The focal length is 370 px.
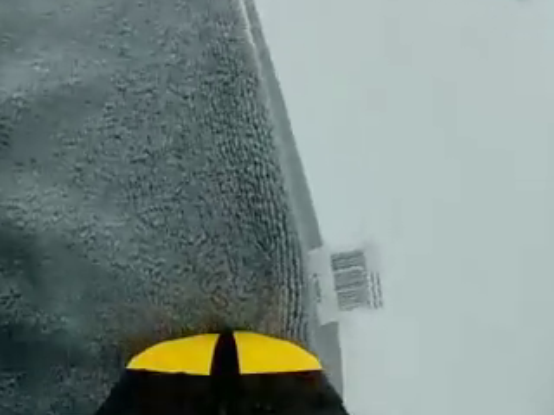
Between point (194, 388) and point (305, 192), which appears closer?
point (194, 388)

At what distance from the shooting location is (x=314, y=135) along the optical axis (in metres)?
0.146

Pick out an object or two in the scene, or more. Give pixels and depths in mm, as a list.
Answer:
- grey terry towel (63, 95): 114 mm
- white round worktop (437, 78): 179 mm

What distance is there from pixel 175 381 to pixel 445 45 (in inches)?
8.44

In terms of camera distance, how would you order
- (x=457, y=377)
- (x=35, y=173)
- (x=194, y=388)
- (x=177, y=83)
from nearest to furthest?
(x=194, y=388) → (x=35, y=173) → (x=177, y=83) → (x=457, y=377)

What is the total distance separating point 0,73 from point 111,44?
4.7 cm

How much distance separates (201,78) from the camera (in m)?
0.134

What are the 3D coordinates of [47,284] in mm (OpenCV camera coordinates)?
(-75, 28, 103)

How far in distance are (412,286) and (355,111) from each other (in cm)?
8.3

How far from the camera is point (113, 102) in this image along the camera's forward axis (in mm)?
121

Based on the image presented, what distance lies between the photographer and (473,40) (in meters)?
0.200

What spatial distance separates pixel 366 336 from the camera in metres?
0.146

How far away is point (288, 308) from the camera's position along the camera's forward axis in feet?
0.423

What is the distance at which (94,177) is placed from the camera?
115 millimetres

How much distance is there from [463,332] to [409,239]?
6.7 cm

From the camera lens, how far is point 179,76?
0.431ft

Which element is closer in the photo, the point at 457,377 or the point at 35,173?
the point at 35,173

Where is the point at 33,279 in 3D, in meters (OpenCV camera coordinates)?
(-0.080, 0.027, 0.102)
